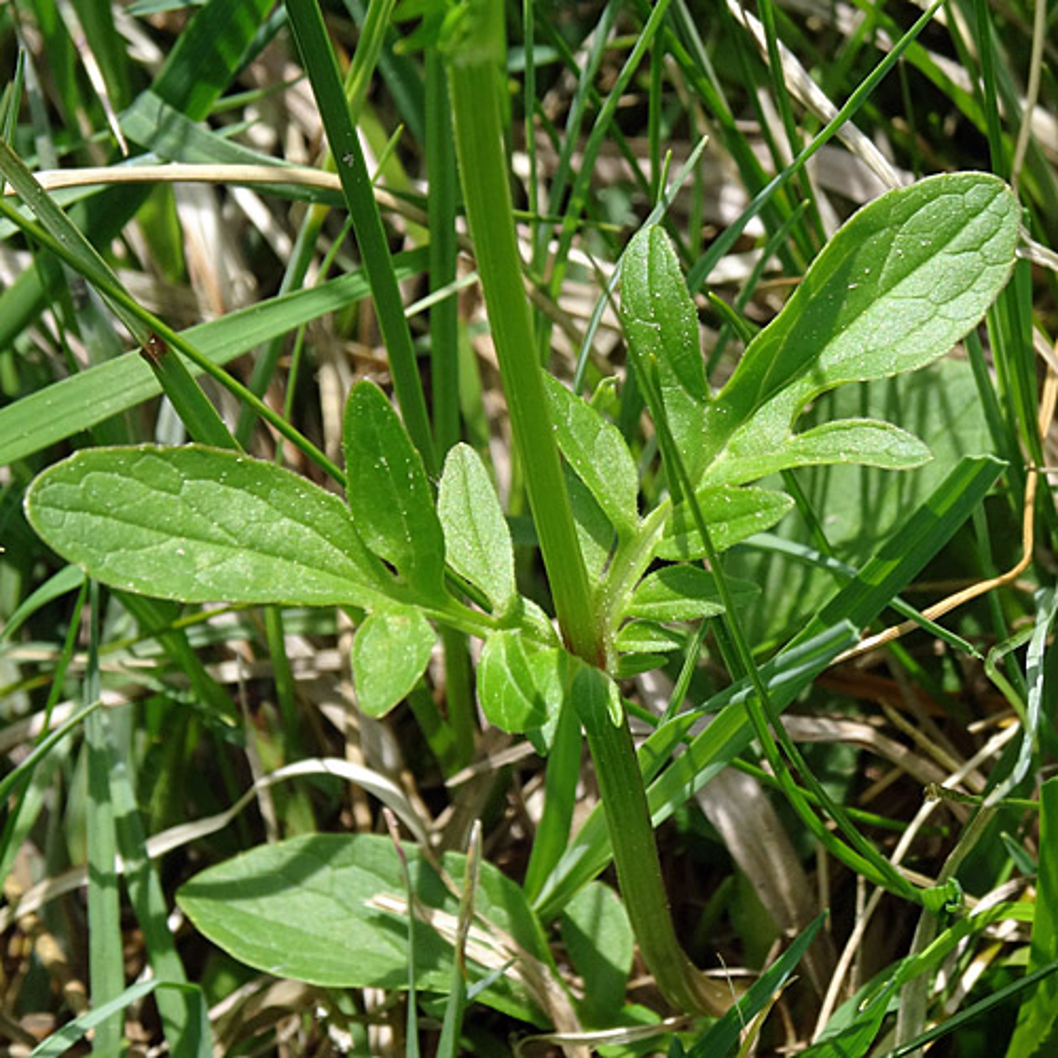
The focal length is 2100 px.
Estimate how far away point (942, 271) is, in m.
0.192
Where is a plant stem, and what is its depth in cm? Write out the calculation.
Location: (551, 502)
Edges: (466, 11), (686, 1010)
Size in the image = sqrt((686 - 466)^2 + (1010 - 11)^2) = 1023 px
Actual size ≈ 8.5 cm
Depth = focal length * actual size / size in the image = 2100 * 8.5 / 1023 = 17.4 cm
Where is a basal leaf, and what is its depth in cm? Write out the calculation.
Location: (360, 919)
Edges: (183, 889), (546, 953)
Size in the image = sqrt((546 - 183)^2 + (953 - 889)^2) = 369 px
Actual size ≈ 4.1 cm
Depth = focal length * actual size / size in the image = 2100 * 4.1 / 369 = 23.3 cm
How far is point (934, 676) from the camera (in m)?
0.265
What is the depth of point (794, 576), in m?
0.262
